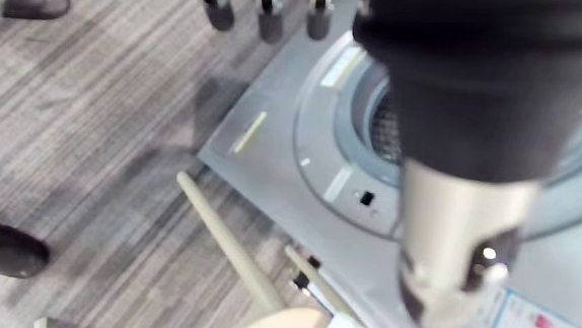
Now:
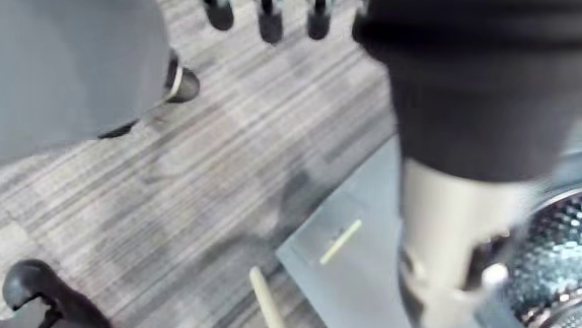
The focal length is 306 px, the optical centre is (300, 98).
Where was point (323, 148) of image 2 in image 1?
[229, 55]
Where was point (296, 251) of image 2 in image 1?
[216, 150]
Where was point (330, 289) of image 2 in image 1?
[243, 168]
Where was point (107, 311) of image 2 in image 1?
[38, 234]
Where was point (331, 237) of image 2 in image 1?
[244, 130]
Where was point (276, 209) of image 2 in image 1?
[191, 118]
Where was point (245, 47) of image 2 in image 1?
out of view
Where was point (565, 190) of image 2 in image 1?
hidden
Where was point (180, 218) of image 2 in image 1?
[90, 140]
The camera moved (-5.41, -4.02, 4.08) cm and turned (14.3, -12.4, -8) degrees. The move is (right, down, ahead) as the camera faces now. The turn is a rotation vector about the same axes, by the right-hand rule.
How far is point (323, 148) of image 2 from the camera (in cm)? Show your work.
In image 1: (229, 55)
Lens distortion: small
With the camera's turn undone = (229, 55) rotated by (-14.3, 12.4, 8) degrees = (298, 127)
Shift in x = 298 − 323 = -25 px
Pixels from centre = 298 − 300 = -2 px
Depth = (focal length × move right − pixels from centre × move ahead) ÷ shift = (306 × (-5.41) − (-2) × 4.08) ÷ (-25) = (-1655.46 − (-8.16)) ÷ (-25) = -1647.3 ÷ (-25) = 65.9 cm
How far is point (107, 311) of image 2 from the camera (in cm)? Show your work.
In image 1: (38, 234)
Lens distortion: small
With the camera's turn undone = (38, 234) rotated by (-14.3, 12.4, 8) degrees = (92, 272)
Shift in y = 272 − 311 = -39 px
Pixels from centre = 272 − 98 = 174 px
Depth = (focal length × move down − pixels from centre × move ahead) ÷ shift = (306 × (-4.02) − 174 × 4.08) ÷ (-39) = (-1230.12 − 709.92) ÷ (-39) = -1940.04 ÷ (-39) = 49.7 cm
